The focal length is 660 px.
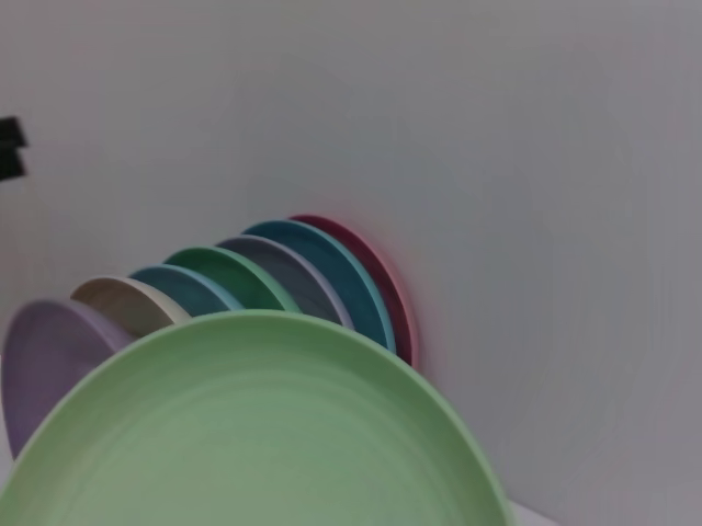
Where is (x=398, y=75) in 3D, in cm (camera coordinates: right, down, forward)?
(2.6, -12.3, 43.0)

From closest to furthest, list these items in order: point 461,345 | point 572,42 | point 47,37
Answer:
point 572,42 < point 461,345 < point 47,37

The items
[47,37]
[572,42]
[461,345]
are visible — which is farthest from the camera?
[47,37]

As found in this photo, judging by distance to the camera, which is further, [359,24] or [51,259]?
[51,259]

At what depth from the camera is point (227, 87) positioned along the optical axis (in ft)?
1.80

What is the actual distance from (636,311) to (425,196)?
0.15m

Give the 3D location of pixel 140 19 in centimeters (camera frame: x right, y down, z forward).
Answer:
(-18.9, -21.4, 58.3)

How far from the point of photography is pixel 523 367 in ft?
1.44

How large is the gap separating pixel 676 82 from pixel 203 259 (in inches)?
11.65

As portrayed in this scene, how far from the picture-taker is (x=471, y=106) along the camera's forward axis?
1.314 ft

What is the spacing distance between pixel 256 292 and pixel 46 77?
17.22 inches

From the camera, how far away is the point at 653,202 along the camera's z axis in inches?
13.71

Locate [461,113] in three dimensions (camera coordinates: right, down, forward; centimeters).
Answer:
(6.3, -9.3, 40.7)

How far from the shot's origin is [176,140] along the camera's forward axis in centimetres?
61.6

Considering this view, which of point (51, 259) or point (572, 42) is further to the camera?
point (51, 259)

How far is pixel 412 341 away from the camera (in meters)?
0.49

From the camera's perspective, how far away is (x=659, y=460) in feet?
1.31

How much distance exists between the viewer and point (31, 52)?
0.70 meters

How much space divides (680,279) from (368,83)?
23.0 centimetres

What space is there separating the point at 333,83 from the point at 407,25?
78 millimetres

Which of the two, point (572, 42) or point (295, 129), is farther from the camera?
point (295, 129)

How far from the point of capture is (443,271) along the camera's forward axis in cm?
45.8

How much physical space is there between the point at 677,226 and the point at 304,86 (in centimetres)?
27.4
